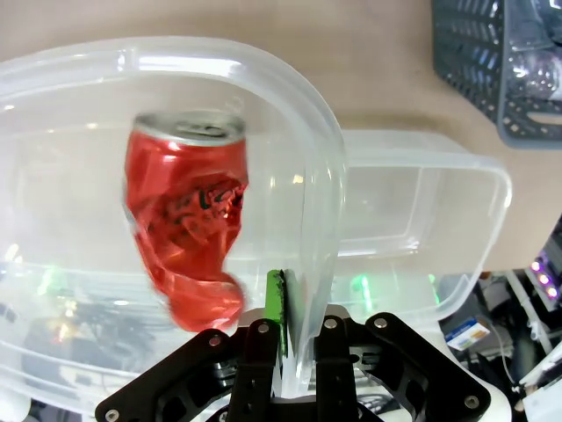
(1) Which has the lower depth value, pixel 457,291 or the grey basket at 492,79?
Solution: the grey basket at 492,79
